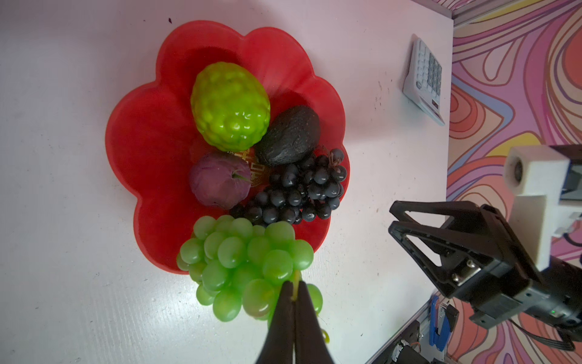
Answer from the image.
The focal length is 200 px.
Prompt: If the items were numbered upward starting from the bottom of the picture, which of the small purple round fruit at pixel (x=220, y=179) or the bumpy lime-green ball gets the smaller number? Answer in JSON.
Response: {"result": "the small purple round fruit"}

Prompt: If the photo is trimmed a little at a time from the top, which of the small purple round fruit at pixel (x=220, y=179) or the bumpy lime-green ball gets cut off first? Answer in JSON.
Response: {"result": "the bumpy lime-green ball"}

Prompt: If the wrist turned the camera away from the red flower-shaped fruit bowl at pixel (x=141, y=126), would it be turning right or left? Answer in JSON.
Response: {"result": "right"}

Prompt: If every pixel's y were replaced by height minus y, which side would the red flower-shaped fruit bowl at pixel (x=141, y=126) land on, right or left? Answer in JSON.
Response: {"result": "left"}

